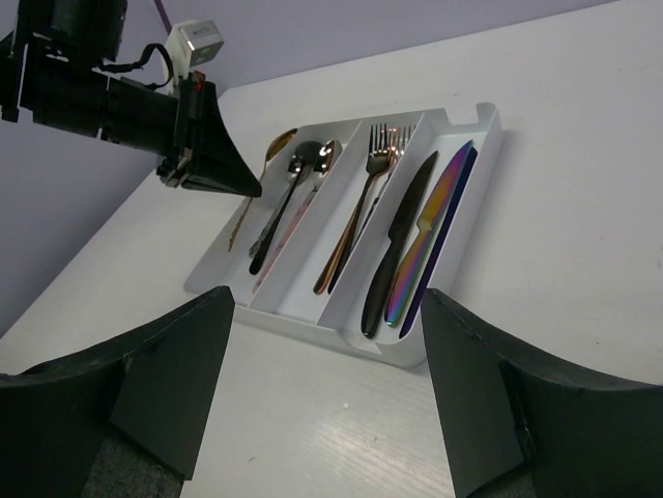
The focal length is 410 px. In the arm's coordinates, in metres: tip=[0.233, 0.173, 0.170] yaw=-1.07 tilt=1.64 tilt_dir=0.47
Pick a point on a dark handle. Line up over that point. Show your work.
Dark handle: at (383, 279)
Spot straight below the gripper: (449, 438)
Gap right in the image: about -0.030 m
Gap up in the image: about 0.129 m
Image right, in the arm's axes = (cos(yaw), sin(yaw)) = (cos(-1.07), sin(-1.07)) = (0.480, -0.877)
Image up, in the arm's axes = (-sin(yaw), cos(yaw)) = (0.877, 0.480)
Move = gap right * image right + gap up * image up = -0.030 * (0.480, -0.877) + 0.129 * (0.877, 0.480) = (0.099, 0.088) m
Target = tip + move = (0.233, 0.173) + (0.099, 0.088) = (0.332, 0.261) m
Distance to move = sqrt(0.099^2 + 0.088^2) = 0.132 m
Already lined up (within 0.02 m)? 0.132 >= 0.02, so no
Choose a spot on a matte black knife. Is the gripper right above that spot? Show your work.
Matte black knife: at (399, 230)
Spot straight below the gripper: (449, 438)
Gap right in the image: about -0.012 m
Gap up in the image: about 0.181 m
Image right, in the arm's axes = (cos(yaw), sin(yaw)) = (cos(-1.07), sin(-1.07)) = (0.480, -0.877)
Image up, in the arm's axes = (-sin(yaw), cos(yaw)) = (0.877, 0.480)
Move = gap right * image right + gap up * image up = -0.012 * (0.480, -0.877) + 0.181 * (0.877, 0.480) = (0.153, 0.097) m
Target = tip + move = (0.233, 0.173) + (0.153, 0.097) = (0.386, 0.270) m
Distance to move = sqrt(0.153^2 + 0.097^2) = 0.181 m
Lined up (within 0.02 m)? 0.181 >= 0.02, so no
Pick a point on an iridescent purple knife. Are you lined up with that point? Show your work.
Iridescent purple knife: at (429, 220)
Spot straight below the gripper: (449, 438)
Gap right in the image: about 0.018 m, after correcting for the viewing angle (in raw pixels, the point is left of the landing spot)
Gap up in the image: about 0.182 m
Image right, in the arm's axes = (cos(yaw), sin(yaw)) = (cos(-1.07), sin(-1.07)) = (0.480, -0.877)
Image up, in the arm's axes = (-sin(yaw), cos(yaw)) = (0.877, 0.480)
Move = gap right * image right + gap up * image up = 0.018 * (0.480, -0.877) + 0.182 * (0.877, 0.480) = (0.168, 0.072) m
Target = tip + move = (0.233, 0.173) + (0.168, 0.072) = (0.401, 0.245) m
Distance to move = sqrt(0.168^2 + 0.072^2) = 0.183 m
Lined up (within 0.02 m)? 0.183 >= 0.02, so no
